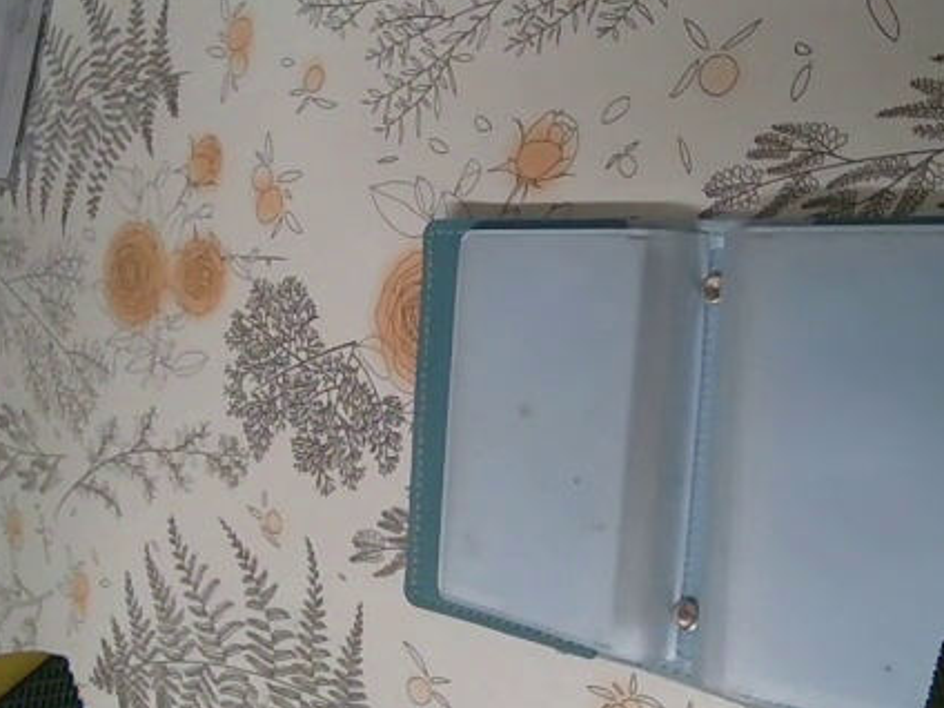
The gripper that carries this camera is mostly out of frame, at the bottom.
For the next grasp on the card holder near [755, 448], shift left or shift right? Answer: right
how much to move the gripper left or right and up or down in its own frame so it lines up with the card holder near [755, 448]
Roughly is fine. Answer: 53 millimetres right, 21 millimetres down
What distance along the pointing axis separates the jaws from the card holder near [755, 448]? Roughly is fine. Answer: 84 millimetres
